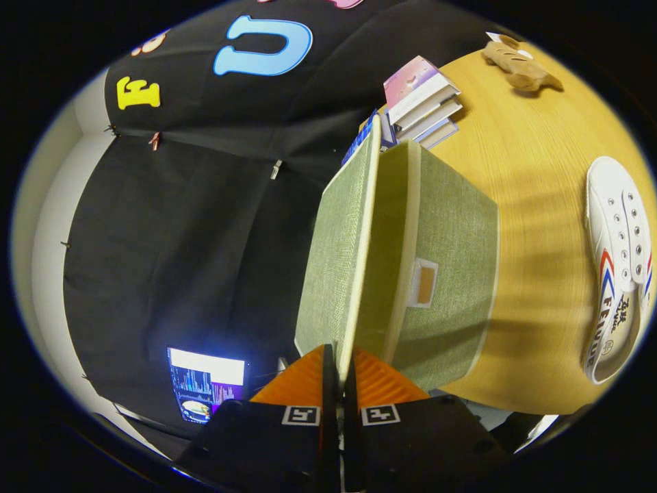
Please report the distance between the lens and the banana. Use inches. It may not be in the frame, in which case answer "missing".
missing
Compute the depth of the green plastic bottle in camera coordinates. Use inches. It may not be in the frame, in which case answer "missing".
missing
Find the lit screen. Give the pixel, then the depth in inches. It may not be in the frame, in which case answer "missing".
(204, 383), 26.1 in
